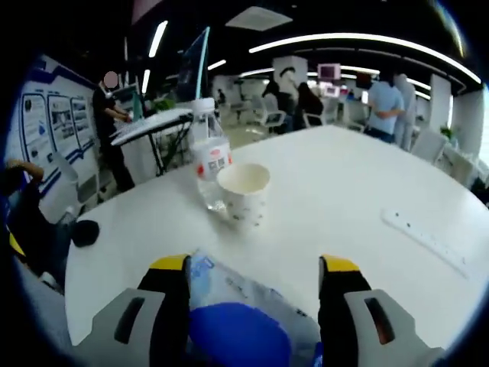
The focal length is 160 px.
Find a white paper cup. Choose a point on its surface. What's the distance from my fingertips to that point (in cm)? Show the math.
Where the fingertips would meet: pixel (265, 252), depth ≈ 12.8 cm
White paper cup: pixel (243, 183), depth ≈ 20.3 cm
Forward = object depth - fingertip depth = 20.3 - 12.8 = 7.5 cm
Right of the fingertips ≈ -2.2 cm
Down from the fingertips ≈ -5.9 cm
Straight-line distance = √(forward² + right² + down²) = √(7.5² + (-2.2)² + (-5.9)²) = 9.8 cm
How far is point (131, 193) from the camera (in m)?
0.332
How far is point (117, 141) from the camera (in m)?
0.277
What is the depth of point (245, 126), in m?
3.896
